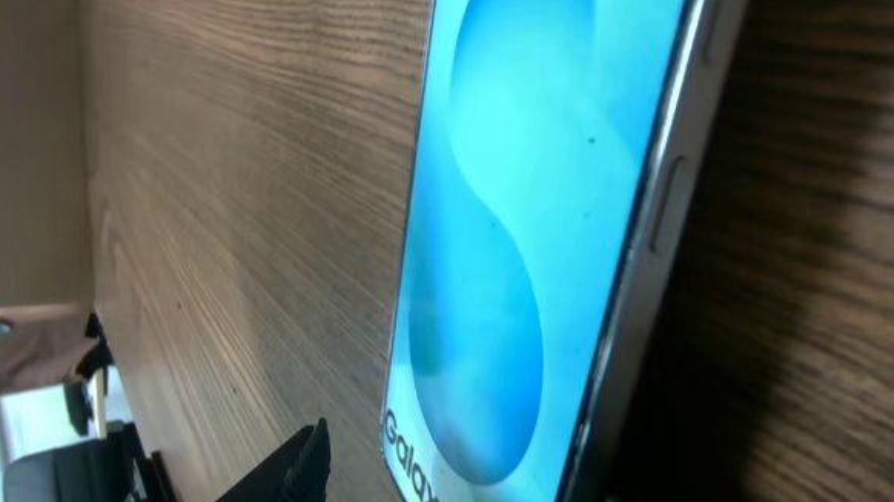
(1) Could you tell me the side and height adjustment to line the gripper up with the phone at pixel column 575, row 77?
Solution: 1.9 centimeters right and 6.6 centimeters up.
(2) find the forward offset of the phone at pixel column 575, row 77 from the fingertips along the gripper's pointing direction
Solution: 0.5 centimeters.
